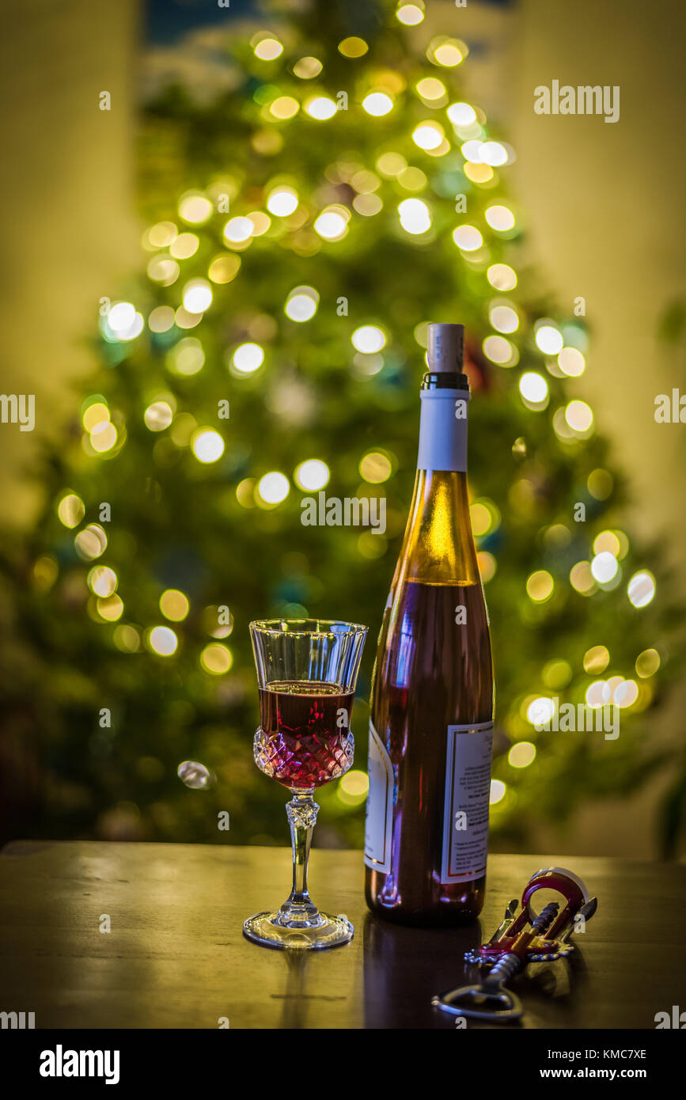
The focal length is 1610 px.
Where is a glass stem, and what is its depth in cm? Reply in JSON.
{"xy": [301, 860], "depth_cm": 90.3}
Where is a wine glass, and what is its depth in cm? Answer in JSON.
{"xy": [302, 752], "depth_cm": 89.1}
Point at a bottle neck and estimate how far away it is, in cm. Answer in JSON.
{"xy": [440, 498], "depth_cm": 93.7}
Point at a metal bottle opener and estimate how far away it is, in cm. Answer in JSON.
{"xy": [521, 946], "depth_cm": 86.2}
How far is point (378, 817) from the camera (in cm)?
90.7
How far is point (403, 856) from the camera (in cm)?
90.0
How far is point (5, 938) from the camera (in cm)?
86.6
